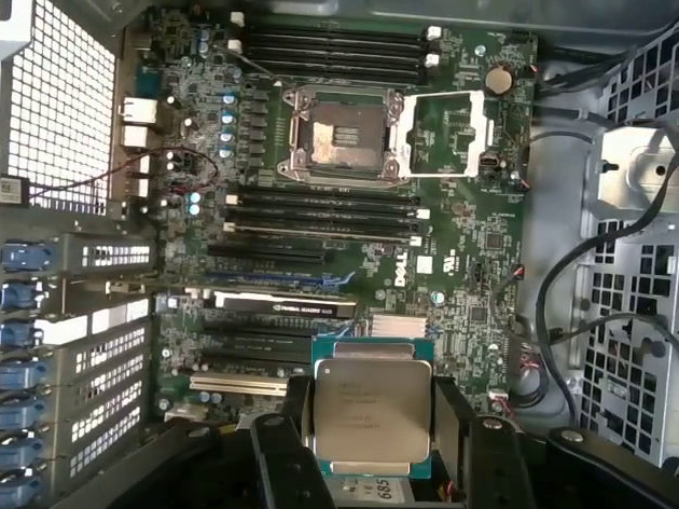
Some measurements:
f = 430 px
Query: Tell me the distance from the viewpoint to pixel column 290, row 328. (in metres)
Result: About 0.335 m
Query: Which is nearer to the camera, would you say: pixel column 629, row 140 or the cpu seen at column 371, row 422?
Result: The cpu seen at column 371, row 422
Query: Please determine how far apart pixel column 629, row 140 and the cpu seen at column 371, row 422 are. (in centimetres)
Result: About 22.8 cm
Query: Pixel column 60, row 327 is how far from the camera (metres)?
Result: About 0.229 m
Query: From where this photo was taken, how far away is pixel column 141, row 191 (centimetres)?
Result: About 31.8 cm
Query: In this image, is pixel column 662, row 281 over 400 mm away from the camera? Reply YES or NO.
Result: NO
